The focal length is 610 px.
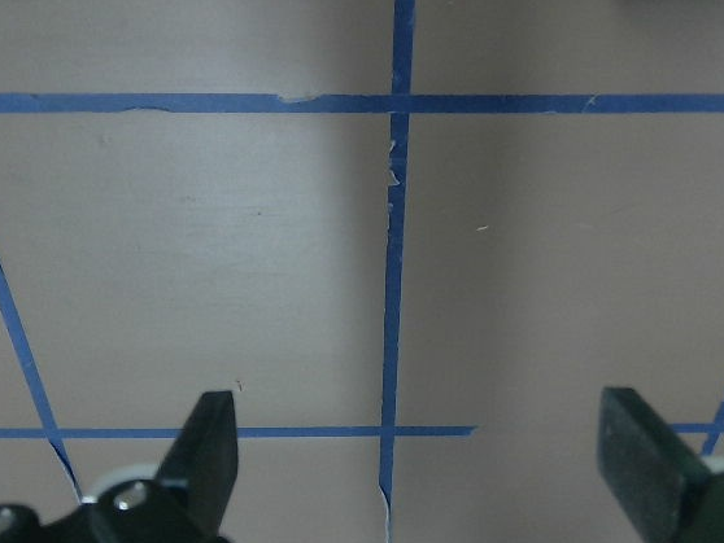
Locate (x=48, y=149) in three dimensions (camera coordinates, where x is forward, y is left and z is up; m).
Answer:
(0.325, 0.168, 0.065)

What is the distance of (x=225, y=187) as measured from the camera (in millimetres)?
337

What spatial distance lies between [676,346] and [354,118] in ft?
0.856

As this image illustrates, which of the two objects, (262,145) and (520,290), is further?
(520,290)

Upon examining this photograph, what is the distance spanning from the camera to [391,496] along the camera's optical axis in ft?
1.557

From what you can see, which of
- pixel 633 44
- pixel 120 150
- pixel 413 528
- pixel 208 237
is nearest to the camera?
pixel 633 44

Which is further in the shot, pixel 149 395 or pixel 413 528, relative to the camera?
pixel 413 528

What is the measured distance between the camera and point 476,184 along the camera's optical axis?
0.337 m

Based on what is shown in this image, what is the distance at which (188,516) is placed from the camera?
9.8cm

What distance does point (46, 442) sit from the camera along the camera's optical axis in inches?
17.34

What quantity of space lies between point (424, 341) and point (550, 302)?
83 millimetres

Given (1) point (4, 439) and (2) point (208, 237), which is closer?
(2) point (208, 237)

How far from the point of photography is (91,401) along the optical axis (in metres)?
0.420

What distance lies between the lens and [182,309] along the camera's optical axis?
379 mm

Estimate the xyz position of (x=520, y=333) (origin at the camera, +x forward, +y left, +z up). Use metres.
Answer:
(0.392, -0.103, -0.040)

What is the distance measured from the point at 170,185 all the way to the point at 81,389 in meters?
0.170

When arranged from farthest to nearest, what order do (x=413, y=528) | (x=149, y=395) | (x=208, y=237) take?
(x=413, y=528) → (x=149, y=395) → (x=208, y=237)

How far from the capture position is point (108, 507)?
97mm

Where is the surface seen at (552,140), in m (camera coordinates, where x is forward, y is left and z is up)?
(0.324, -0.103, 0.071)

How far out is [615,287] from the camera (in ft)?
1.226

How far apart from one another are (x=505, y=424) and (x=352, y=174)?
21.9 cm

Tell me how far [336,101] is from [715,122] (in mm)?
202

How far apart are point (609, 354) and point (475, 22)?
0.768 feet
